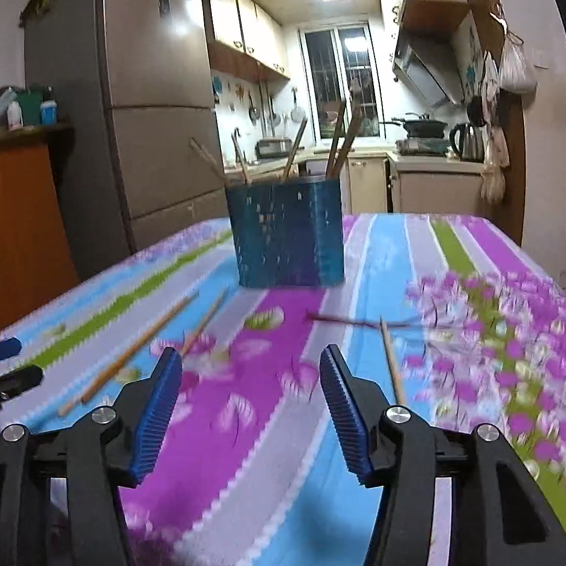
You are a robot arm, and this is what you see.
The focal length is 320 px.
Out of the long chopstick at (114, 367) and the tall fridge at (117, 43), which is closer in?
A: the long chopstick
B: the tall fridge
A
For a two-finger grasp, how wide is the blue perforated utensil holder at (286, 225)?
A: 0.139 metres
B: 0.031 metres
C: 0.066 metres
A
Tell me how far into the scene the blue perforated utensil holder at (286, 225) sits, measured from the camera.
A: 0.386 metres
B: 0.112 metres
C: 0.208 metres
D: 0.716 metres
A
